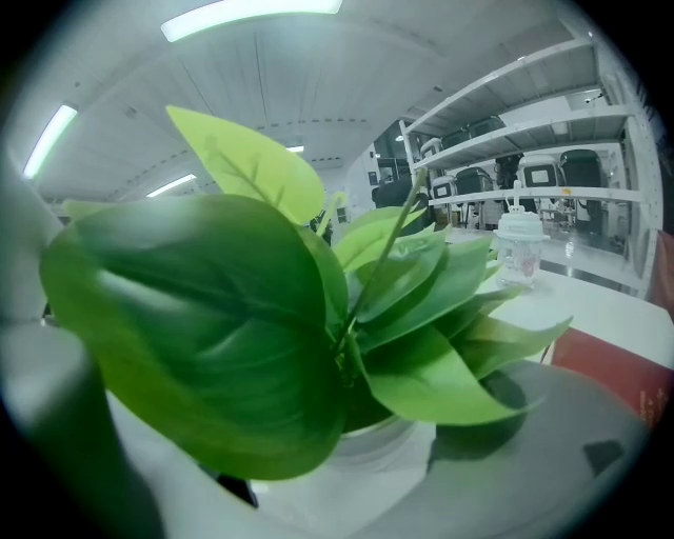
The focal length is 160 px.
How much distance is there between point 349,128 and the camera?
7.938 ft

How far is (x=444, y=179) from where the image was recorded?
4.246 ft

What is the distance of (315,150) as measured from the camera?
3.28 metres

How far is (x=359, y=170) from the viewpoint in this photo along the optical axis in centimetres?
436.6

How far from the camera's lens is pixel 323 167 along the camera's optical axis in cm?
411.1

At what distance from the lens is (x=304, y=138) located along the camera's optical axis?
2667 mm

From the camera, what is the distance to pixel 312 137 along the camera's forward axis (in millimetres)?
2693

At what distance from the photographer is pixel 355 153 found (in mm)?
3506

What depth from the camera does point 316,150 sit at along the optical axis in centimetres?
329.2

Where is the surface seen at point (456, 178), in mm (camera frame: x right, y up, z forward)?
(1127, 827, 1155)
